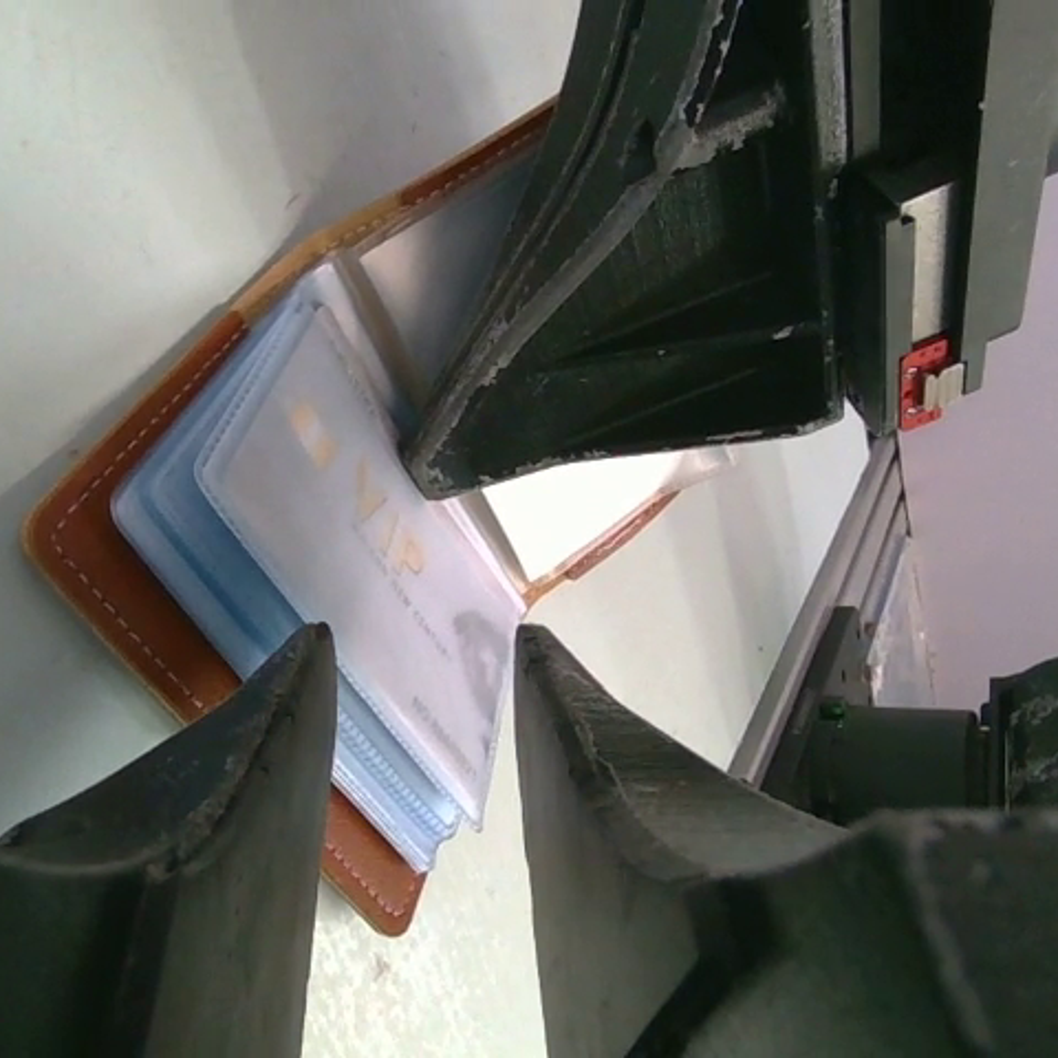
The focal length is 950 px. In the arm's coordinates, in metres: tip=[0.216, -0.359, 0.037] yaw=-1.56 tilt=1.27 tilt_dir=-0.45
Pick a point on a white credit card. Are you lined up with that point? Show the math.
White credit card: pixel (366, 552)
Where the gripper would land, going straight down: (277, 649)
Error right in the picture ≈ 0.009 m
Error up in the picture ≈ 0.017 m
Picture right, in the arm's axes = (cos(yaw), sin(yaw)) = (cos(-1.56), sin(-1.56)) = (0.011, -1.000)
Picture up, in the arm's axes = (-sin(yaw), cos(yaw)) = (1.000, 0.011)
Move = error right × picture right + error up × picture up = 0.009 × (0.011, -1.000) + 0.017 × (1.000, 0.011) = (0.017, -0.009) m
Target = tip + move = (0.216, -0.359) + (0.017, -0.009) = (0.233, -0.368) m
Distance to move = √(0.017² + (-0.009)²) = 0.019 m
Lined up (within 0.02 m)? 0.019 < 0.02, so yes
